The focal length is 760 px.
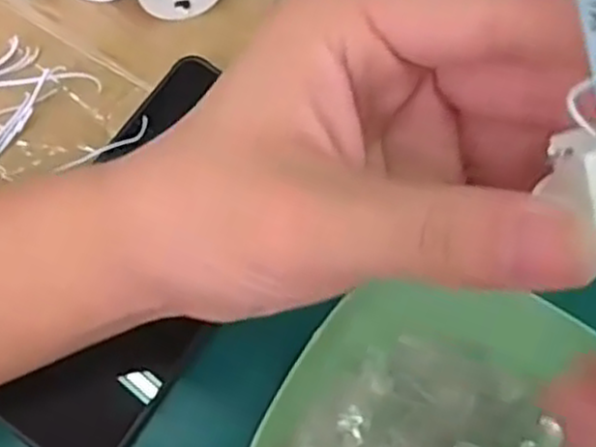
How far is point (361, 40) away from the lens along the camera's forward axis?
0.164 metres

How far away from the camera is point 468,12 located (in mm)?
157

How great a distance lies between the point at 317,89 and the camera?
16.5 cm

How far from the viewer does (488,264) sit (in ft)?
0.464

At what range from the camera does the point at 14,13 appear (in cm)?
33.0

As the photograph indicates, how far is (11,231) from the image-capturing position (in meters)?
0.203
